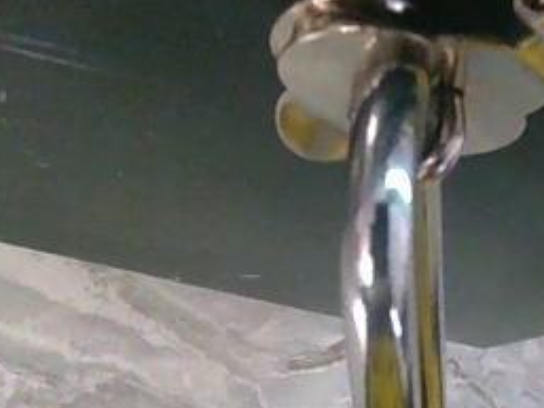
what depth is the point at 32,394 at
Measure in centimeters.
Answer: 16.2 cm
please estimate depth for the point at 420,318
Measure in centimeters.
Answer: 6.8 cm
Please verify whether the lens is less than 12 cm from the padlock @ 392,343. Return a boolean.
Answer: true
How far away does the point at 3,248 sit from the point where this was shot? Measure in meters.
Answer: 0.159 m
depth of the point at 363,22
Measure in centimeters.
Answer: 7.0 cm
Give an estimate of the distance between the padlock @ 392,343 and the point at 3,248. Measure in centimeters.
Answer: 10.9 cm
